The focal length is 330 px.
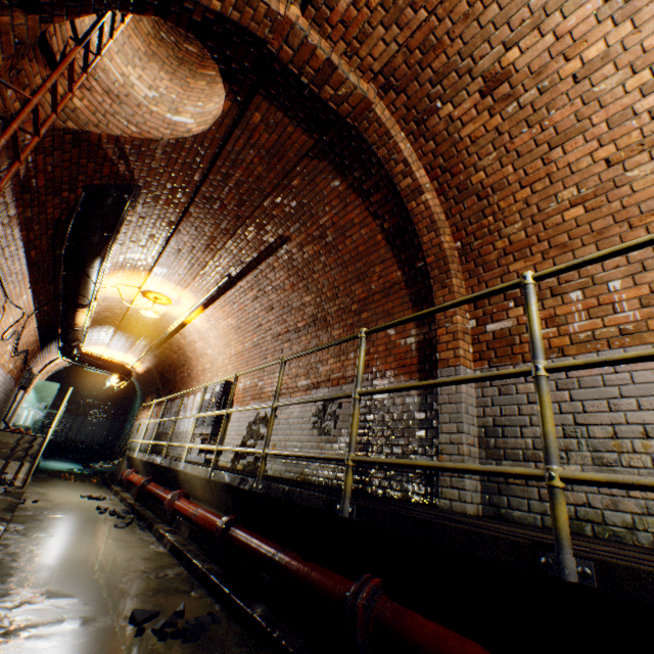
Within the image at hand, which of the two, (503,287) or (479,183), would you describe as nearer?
(503,287)

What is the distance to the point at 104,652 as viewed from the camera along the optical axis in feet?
6.29

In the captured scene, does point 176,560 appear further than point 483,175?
Yes

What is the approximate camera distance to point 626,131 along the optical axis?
258 centimetres

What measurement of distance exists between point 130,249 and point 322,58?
5.41 meters

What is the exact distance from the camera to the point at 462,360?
3229 millimetres

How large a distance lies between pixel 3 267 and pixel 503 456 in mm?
6639

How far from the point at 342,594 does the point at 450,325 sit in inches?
98.2

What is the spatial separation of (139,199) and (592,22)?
565 centimetres

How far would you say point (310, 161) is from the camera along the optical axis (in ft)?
14.2

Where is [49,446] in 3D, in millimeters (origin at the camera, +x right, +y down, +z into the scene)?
(-15670, 6724, 18469)

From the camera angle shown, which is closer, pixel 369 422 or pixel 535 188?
pixel 535 188

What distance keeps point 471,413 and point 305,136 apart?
3.60 m

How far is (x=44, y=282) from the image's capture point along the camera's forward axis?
6.29m

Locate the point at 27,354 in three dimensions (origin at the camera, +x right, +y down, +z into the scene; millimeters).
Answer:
(-8226, 743, 8969)

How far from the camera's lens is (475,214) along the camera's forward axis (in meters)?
3.52

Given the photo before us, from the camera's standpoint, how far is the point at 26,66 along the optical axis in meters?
2.80

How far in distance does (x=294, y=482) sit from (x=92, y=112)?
4.70 m

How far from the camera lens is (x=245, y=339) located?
7.82 meters

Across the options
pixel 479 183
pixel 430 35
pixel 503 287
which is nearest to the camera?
pixel 503 287

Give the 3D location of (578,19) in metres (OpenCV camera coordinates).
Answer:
(1.94, -2.36, 2.51)

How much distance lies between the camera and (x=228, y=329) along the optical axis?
834 centimetres

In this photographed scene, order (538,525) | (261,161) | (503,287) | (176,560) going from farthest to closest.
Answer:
(261,161)
(176,560)
(538,525)
(503,287)
